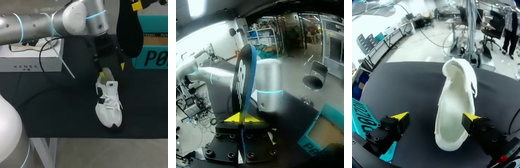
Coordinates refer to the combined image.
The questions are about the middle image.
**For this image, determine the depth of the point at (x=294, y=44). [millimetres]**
Roughly 4650 mm from the viewpoint.

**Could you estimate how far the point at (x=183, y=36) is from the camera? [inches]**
Maybe 85.6 in.

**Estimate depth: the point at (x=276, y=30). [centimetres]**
283.1 cm.

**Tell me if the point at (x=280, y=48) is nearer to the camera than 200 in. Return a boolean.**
true

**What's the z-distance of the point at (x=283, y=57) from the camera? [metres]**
About 3.371 m.

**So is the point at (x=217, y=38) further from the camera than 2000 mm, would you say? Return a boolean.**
true

